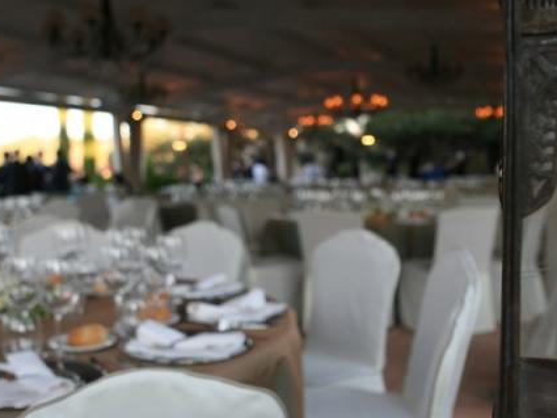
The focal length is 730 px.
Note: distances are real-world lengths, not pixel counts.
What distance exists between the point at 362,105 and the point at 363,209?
941 centimetres

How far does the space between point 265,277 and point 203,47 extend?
11.9 metres

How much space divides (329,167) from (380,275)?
22.5 m

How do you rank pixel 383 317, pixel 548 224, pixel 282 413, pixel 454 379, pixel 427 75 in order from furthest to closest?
pixel 427 75 → pixel 383 317 → pixel 454 379 → pixel 282 413 → pixel 548 224

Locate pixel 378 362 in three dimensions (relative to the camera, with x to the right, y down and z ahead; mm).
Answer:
(414, 637, 3027)

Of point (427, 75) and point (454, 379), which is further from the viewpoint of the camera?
point (427, 75)

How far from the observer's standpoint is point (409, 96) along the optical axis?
81.1 feet

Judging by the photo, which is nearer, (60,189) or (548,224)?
(548,224)

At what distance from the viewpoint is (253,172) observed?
2278 centimetres

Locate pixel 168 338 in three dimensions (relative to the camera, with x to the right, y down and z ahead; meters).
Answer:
(-0.32, 0.37, 2.09)

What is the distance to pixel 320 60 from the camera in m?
18.9

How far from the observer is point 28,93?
18080 mm

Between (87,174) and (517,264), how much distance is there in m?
22.7

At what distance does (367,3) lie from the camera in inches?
502

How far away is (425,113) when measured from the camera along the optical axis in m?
26.5

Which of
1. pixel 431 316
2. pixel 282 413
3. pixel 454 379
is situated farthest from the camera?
pixel 431 316

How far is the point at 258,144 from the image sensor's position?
34937mm

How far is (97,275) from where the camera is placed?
312cm

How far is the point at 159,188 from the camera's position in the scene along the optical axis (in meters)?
12.0

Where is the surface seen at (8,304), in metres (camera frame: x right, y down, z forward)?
(-0.79, 0.28, 2.12)

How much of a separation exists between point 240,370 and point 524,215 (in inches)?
58.4

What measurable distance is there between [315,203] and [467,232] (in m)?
1.79

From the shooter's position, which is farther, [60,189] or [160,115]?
[160,115]
